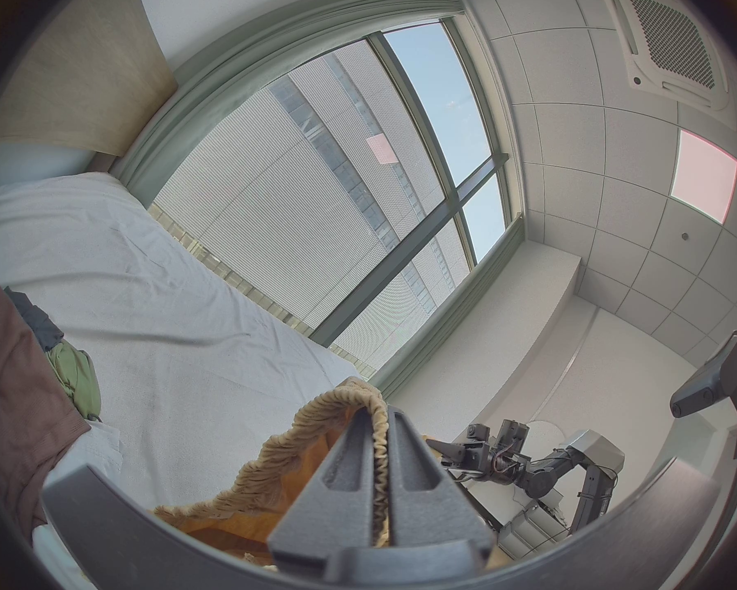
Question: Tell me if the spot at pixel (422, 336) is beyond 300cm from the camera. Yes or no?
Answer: No

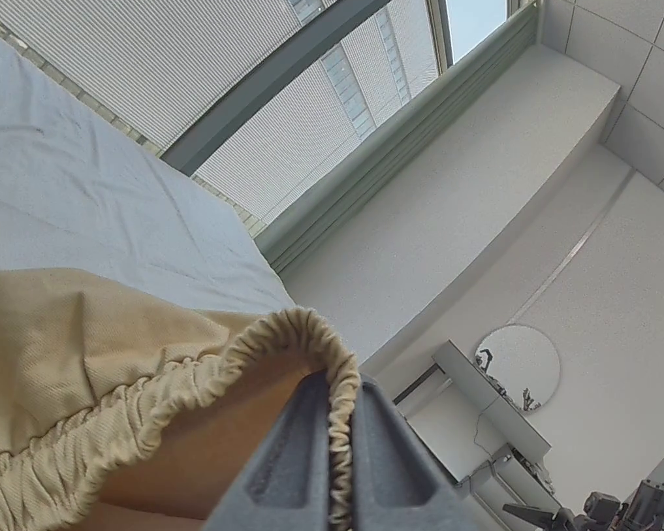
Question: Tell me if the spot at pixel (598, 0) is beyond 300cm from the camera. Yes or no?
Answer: No

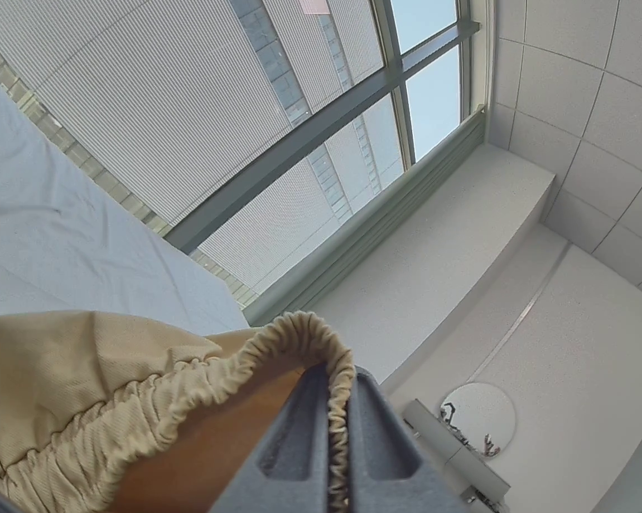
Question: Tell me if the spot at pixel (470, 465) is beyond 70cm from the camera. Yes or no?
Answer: Yes

